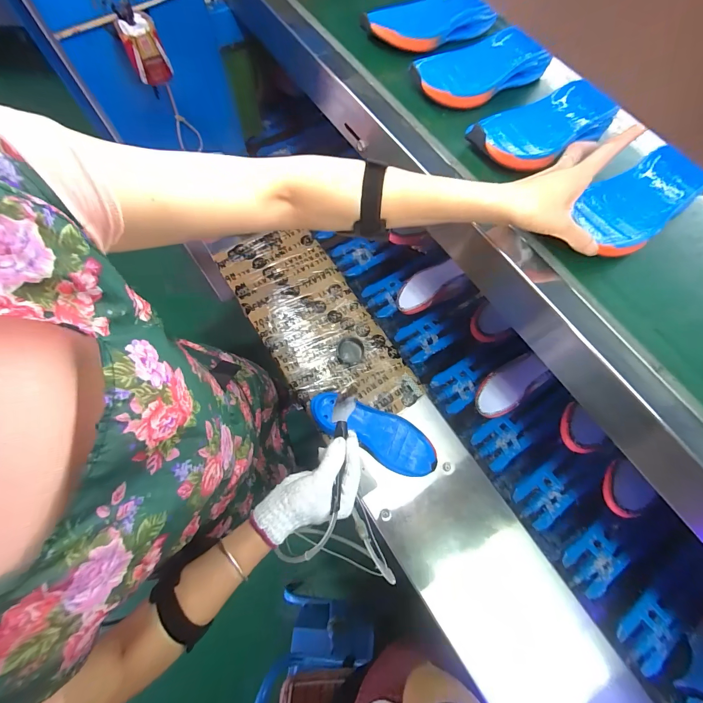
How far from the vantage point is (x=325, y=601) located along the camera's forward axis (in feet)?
3.60

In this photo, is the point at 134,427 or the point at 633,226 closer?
the point at 134,427

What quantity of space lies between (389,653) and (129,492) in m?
0.80

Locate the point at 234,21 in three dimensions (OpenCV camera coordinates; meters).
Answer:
(-0.246, -0.694, 0.709)

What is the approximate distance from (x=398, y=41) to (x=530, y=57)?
194 millimetres

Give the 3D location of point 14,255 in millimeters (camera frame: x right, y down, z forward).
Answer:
(-178, -51, 178)

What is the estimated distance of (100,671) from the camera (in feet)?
1.00

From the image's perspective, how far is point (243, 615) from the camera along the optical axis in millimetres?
1138

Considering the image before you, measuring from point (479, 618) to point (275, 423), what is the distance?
83.0cm

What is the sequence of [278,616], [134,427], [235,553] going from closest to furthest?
1. [134,427]
2. [235,553]
3. [278,616]

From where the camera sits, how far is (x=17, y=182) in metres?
0.18

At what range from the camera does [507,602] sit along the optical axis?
100.2cm

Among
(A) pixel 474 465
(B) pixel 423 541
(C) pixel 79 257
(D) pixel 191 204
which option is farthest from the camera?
(A) pixel 474 465

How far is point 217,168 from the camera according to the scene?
0.990 ft

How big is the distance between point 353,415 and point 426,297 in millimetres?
332

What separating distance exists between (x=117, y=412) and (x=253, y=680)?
3.805 ft

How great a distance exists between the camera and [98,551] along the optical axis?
21.8 cm

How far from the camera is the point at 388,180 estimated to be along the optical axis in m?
0.34

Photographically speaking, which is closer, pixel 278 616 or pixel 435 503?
pixel 435 503

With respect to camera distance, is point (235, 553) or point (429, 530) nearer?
point (235, 553)

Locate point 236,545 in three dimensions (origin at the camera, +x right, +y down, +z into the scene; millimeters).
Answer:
(-136, 229, 399)

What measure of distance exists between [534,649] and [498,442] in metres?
0.59

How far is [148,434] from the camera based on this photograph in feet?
0.78
